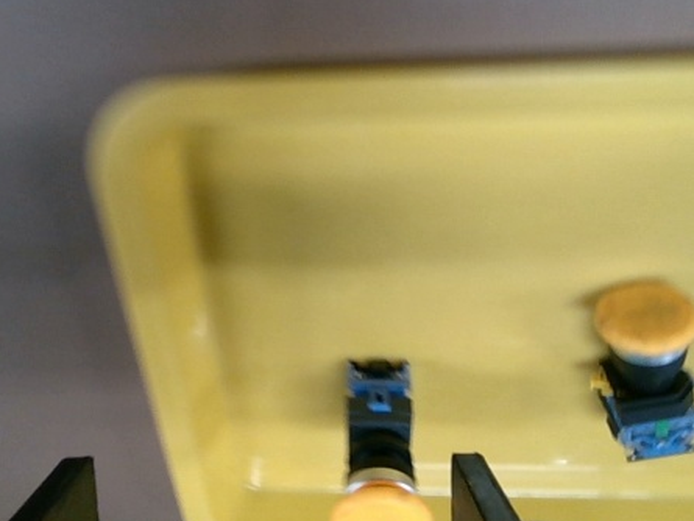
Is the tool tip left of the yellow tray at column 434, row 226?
Yes
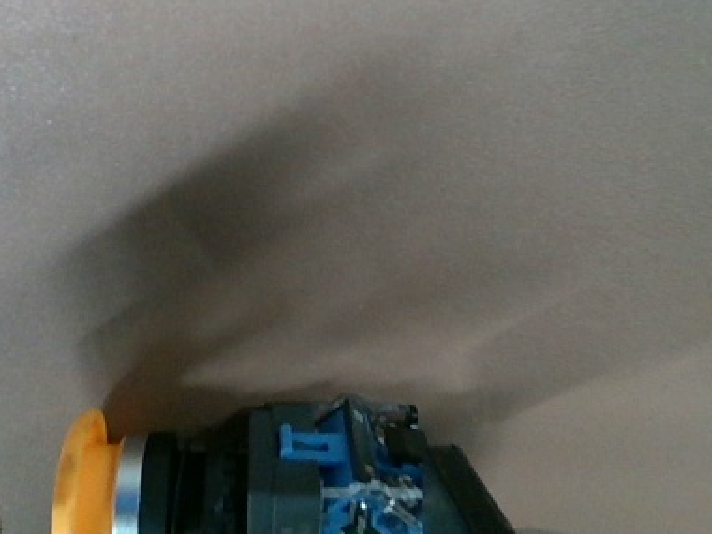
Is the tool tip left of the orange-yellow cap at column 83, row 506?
No
